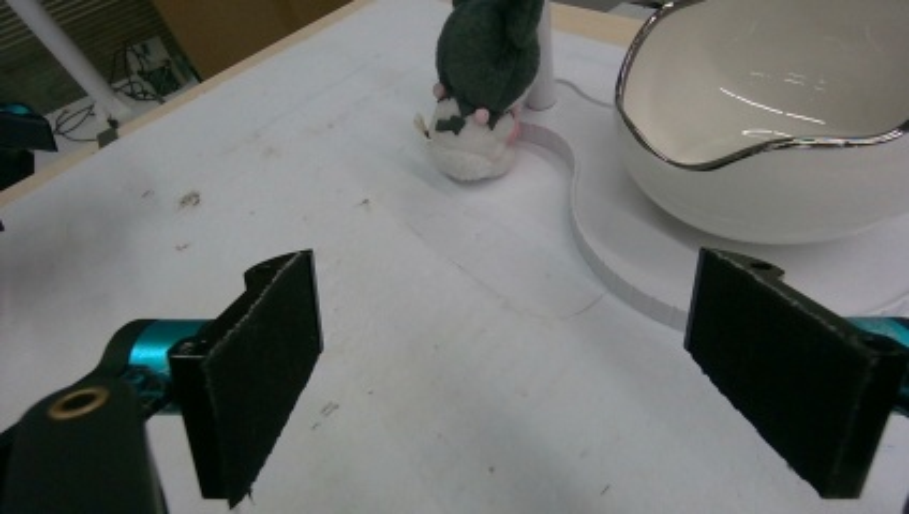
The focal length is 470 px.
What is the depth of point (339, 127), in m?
0.390
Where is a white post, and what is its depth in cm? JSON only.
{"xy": [112, 108], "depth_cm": 179.9}
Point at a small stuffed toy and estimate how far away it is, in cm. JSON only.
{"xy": [487, 50], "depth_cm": 24.5}
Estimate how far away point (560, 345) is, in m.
0.217
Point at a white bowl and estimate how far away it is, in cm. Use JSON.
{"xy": [762, 88], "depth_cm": 23.8}
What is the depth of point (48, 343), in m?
0.293
